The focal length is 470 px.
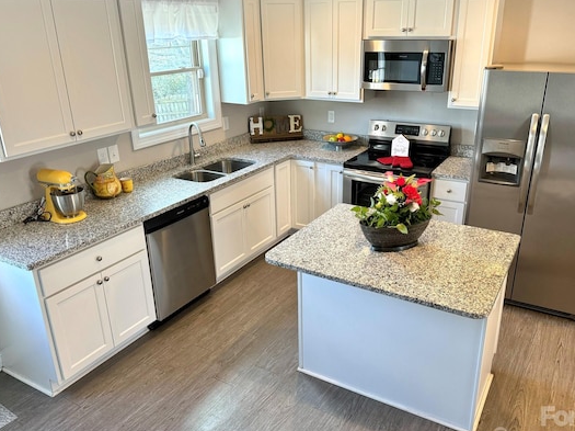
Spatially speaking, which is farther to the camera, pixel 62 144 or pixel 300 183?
pixel 300 183

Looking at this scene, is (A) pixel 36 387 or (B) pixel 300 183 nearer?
(A) pixel 36 387

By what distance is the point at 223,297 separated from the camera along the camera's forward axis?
375 centimetres

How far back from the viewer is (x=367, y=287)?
216cm

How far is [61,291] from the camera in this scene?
260cm

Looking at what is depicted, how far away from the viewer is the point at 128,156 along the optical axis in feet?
11.8

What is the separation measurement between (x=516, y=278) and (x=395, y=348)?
1501 mm

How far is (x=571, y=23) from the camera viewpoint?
3441mm

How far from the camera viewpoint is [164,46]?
3.79 m

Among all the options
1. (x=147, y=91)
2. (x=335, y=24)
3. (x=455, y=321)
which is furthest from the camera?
(x=335, y=24)

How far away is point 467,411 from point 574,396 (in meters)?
0.77

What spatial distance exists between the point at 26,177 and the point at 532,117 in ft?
10.5

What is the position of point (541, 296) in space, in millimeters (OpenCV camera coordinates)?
(1841, 587, 3384)

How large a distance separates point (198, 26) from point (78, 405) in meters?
2.85

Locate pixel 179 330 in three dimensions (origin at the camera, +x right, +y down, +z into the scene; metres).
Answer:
(-0.76, 0.80, 3.36)

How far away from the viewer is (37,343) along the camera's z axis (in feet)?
8.79

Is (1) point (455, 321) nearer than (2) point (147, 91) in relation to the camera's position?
Yes

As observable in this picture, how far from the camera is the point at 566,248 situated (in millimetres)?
3195

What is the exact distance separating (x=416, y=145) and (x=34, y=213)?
3.07m

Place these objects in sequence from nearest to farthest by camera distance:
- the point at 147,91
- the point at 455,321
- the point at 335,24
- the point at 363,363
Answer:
the point at 455,321 → the point at 363,363 → the point at 147,91 → the point at 335,24

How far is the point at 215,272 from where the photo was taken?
3.73 meters

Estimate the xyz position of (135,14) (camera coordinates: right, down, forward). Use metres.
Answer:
(-0.97, -1.29, 3.05)

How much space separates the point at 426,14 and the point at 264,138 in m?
1.88
